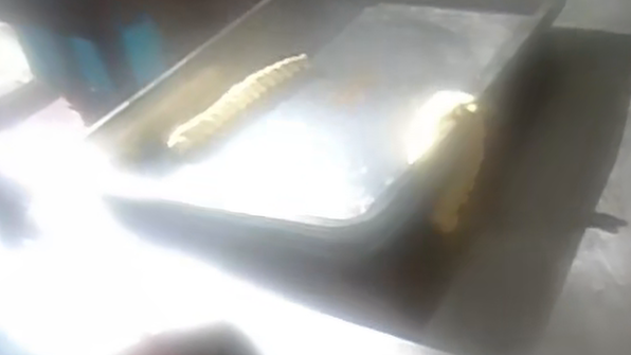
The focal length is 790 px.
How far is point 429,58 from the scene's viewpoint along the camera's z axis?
42.05 inches

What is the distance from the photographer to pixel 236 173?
0.96m

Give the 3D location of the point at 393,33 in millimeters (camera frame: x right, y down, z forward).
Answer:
(113, -206, 1149)

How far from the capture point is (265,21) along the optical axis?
1.25m

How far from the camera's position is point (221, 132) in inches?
39.88

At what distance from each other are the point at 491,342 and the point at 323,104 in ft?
1.53

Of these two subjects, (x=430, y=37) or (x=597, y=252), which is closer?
(x=597, y=252)

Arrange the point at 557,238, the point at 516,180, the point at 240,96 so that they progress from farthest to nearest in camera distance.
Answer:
the point at 240,96 → the point at 516,180 → the point at 557,238

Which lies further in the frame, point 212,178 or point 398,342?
point 212,178

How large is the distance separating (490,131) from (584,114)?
0.12 meters

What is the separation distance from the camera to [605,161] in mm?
846

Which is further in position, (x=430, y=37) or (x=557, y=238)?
(x=430, y=37)

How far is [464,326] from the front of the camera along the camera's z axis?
0.68m

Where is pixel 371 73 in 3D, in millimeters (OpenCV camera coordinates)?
(75, -137, 1064)

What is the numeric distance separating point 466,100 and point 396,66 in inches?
10.73

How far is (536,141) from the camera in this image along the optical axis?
882 mm

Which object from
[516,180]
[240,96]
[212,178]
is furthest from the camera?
[240,96]

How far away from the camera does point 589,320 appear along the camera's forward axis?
0.65 meters

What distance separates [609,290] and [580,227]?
3.73 inches

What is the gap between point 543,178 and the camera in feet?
2.75

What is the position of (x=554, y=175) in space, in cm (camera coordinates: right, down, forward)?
(25.9, -0.3, 83.9)

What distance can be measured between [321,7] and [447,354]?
749 mm

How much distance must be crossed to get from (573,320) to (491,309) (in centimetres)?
7.2
